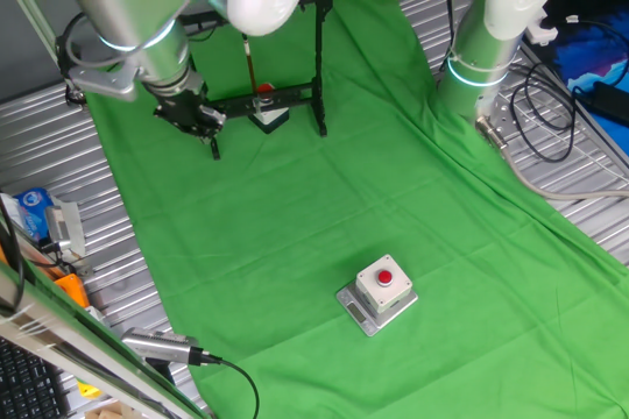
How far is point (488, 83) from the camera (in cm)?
107.6
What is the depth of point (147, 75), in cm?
70.1
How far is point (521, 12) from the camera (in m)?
0.915
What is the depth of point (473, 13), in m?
0.965
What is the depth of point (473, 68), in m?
1.044
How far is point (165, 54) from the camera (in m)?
0.680
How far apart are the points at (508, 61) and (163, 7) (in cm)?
67.3
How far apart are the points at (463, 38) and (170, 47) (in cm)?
57.3
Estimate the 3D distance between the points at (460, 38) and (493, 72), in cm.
9.4
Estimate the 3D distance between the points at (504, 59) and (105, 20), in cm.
72.2
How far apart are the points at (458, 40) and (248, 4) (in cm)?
57.7
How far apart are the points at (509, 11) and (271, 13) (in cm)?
48.7
